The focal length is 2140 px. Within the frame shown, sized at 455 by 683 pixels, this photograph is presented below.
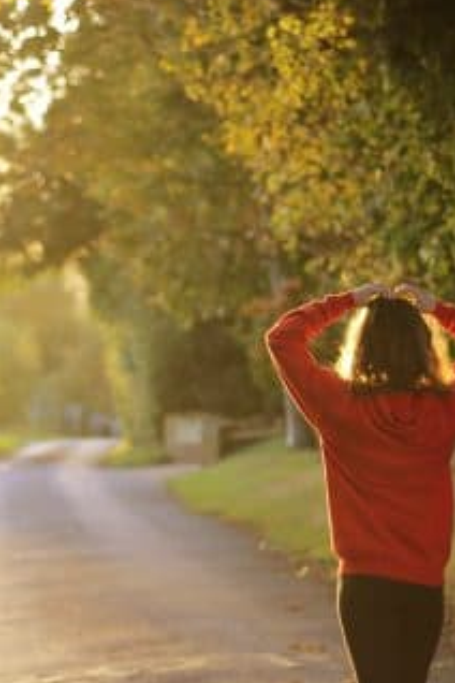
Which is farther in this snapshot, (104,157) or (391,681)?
(104,157)

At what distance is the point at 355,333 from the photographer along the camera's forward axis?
7.68 metres

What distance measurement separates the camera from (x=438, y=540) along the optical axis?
7.66 m

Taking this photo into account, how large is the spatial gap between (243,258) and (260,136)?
15.4 metres

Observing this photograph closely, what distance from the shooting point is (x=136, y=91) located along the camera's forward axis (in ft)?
112

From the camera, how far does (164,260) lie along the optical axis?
130 feet

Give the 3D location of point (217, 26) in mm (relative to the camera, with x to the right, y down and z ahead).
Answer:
(-107, -3416, 23493)

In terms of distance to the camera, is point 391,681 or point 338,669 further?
point 338,669

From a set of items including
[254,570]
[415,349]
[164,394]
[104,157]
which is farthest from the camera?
[164,394]

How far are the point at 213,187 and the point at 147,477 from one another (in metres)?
13.0

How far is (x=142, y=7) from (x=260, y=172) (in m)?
4.69

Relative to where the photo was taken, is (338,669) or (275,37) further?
(275,37)

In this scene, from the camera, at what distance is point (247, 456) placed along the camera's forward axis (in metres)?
45.0

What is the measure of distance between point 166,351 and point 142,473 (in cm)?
802

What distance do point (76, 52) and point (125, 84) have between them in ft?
17.2

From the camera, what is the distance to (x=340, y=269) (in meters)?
25.7

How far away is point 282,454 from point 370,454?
35087 millimetres

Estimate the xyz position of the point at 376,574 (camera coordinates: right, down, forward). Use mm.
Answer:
(534, 833, 7650)

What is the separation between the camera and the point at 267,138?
2329 centimetres

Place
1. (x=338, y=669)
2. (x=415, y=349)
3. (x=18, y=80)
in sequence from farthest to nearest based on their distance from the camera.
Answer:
(x=18, y=80) > (x=338, y=669) > (x=415, y=349)

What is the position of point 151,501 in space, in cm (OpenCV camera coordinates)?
(-133, 279, 3739)

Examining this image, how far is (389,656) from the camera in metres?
7.74

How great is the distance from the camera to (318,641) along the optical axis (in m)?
15.6
